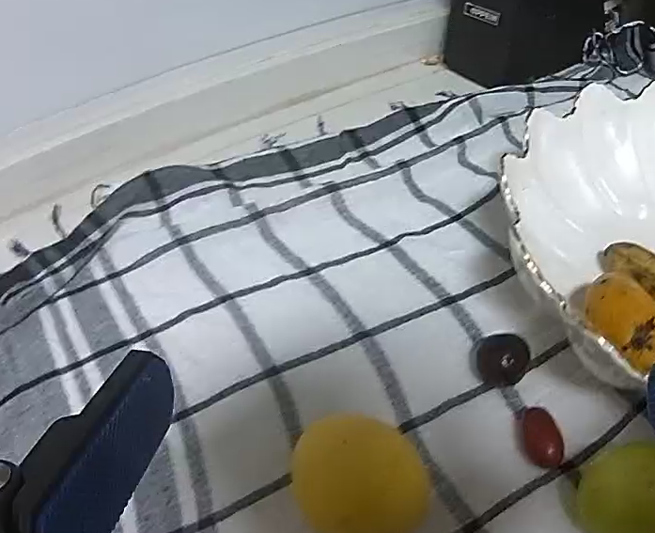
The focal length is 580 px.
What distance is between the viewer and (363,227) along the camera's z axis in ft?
1.256

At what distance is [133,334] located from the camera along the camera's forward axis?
335 mm

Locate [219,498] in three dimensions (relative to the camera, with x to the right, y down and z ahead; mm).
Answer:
(-54, 111, 259)

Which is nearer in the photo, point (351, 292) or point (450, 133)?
point (351, 292)

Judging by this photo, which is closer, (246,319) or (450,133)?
(246,319)

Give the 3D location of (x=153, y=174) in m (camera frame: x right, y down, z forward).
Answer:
(-0.131, -0.065, 0.417)

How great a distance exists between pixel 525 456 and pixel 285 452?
0.116 meters

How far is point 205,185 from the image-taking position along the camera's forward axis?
0.417 metres

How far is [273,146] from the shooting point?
1.512ft

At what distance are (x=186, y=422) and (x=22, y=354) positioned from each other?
12.6cm

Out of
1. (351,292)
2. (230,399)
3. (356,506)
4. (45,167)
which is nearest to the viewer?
(356,506)

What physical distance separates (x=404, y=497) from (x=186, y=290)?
0.200m

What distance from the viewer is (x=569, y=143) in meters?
0.353

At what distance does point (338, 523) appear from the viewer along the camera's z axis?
210mm

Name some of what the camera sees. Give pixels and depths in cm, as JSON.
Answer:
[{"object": "green fruit", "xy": [629, 493], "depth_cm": 19.7}, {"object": "red date", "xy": [541, 436], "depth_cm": 24.8}, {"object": "white scalloped bowl", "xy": [605, 135], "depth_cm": 36.0}, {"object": "dark round fruit", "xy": [504, 358], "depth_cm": 27.7}, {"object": "yellow fruit", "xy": [361, 480], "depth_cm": 21.3}, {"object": "checked cloth", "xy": [276, 286], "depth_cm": 35.3}]

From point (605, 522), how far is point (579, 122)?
264 millimetres

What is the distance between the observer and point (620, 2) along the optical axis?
542 millimetres

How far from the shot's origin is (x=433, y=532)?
23.7 centimetres
